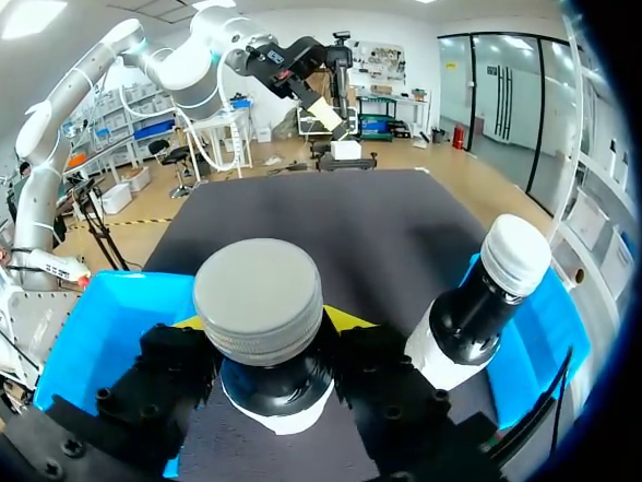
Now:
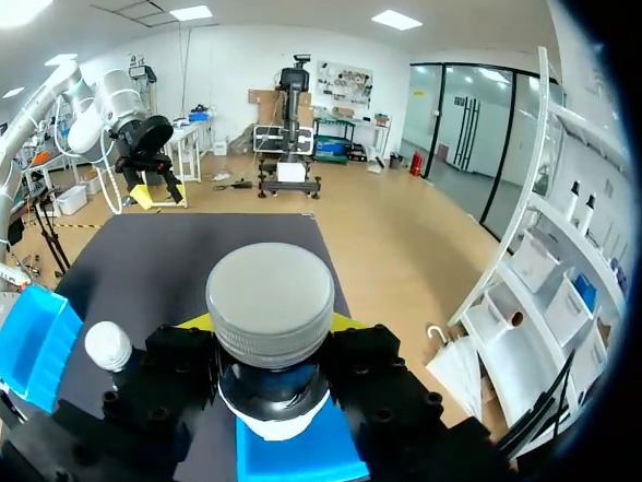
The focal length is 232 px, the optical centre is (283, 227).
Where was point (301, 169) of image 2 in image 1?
[357, 147]
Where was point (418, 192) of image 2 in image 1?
[464, 166]
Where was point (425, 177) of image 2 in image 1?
[468, 150]
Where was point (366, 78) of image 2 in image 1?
[398, 54]
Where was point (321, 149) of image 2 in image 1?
[366, 127]
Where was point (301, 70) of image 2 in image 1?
[343, 47]
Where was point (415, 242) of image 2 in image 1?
[474, 212]
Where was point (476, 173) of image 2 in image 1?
[513, 144]
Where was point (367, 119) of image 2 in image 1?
[405, 95]
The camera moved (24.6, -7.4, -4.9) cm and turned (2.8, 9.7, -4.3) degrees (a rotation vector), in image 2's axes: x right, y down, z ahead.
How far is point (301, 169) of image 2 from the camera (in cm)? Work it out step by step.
Match in image 1: (357, 147)
Lens distortion: too large to triangulate
Depth ~ 247.4 cm
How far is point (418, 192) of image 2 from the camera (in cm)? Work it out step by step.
Match in image 1: (464, 166)
Lens distortion: too large to triangulate
Depth ~ 304.1 cm
